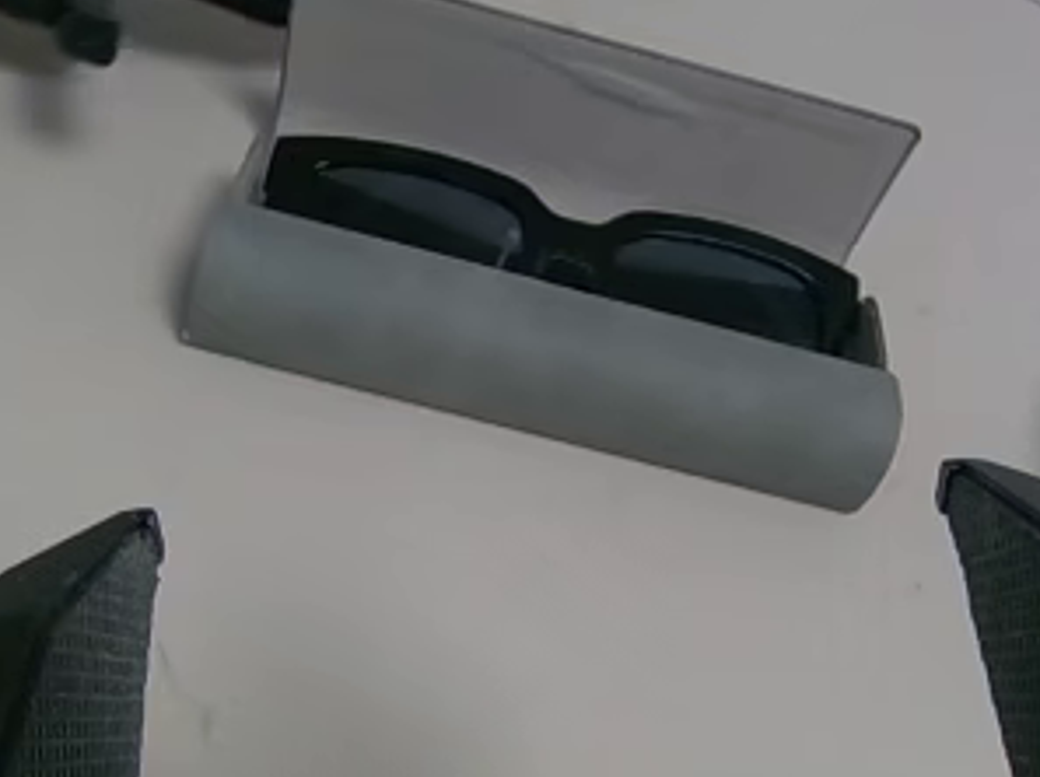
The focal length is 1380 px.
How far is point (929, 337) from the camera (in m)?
0.378
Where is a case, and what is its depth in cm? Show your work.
Location: (541, 351)
Edge pixels: (523, 429), (629, 48)
Span in the image = √((629 - 523)² + (429 - 48)²) = 395 px
Actual span ≈ 9.1 cm
Depth = focal length · actual span / span in the image = 1380 · 9.1 / 395 = 31.8 cm
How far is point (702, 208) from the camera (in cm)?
33.5
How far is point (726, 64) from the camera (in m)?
0.463
